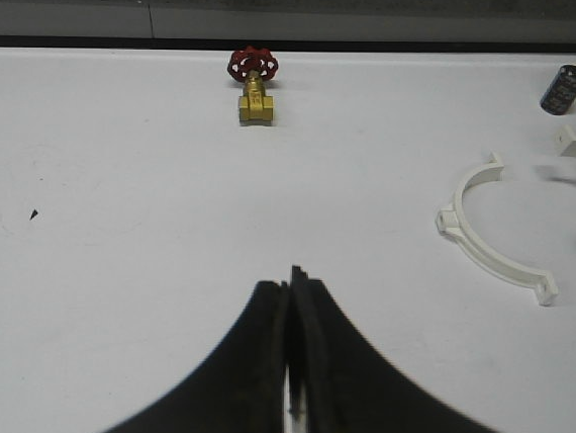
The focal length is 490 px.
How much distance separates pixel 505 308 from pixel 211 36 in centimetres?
41.2

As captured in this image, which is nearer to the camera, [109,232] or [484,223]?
[109,232]

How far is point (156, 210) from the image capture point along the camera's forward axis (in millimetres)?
419

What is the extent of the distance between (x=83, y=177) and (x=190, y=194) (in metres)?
0.10

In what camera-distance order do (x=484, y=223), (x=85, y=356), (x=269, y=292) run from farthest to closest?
(x=484, y=223) > (x=85, y=356) > (x=269, y=292)

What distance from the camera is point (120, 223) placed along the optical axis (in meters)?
0.41

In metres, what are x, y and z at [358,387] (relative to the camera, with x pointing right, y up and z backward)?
(0.010, -0.025, -0.075)

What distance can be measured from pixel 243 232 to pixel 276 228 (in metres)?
0.03

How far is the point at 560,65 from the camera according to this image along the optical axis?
59.5 centimetres

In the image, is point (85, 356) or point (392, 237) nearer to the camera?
point (85, 356)

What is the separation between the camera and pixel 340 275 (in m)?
0.40

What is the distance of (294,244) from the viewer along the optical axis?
41.1cm

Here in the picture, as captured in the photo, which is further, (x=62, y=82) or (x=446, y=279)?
(x=62, y=82)

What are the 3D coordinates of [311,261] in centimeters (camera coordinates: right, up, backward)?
(1.9, -3.6, -40.2)

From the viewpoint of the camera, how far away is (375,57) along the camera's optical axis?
0.58 m

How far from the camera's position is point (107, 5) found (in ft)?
1.67

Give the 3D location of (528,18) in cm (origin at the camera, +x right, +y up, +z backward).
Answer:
(27.5, 22.7, -56.6)

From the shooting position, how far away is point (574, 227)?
44.4cm

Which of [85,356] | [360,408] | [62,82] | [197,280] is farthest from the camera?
[62,82]

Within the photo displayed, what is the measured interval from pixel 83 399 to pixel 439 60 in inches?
19.84

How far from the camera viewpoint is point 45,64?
1.712 feet

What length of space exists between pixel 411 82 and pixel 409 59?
44 millimetres

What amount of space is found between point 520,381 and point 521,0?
0.40 m
